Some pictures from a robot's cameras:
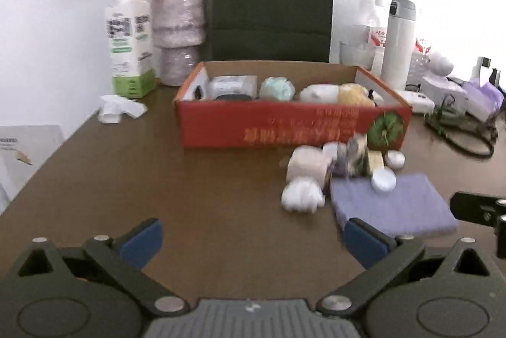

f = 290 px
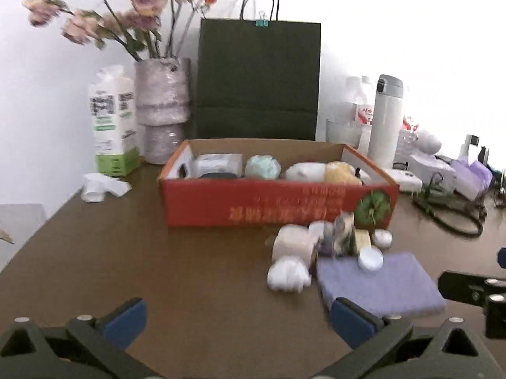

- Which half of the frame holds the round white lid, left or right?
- Right.
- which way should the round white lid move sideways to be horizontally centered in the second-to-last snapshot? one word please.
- Left.
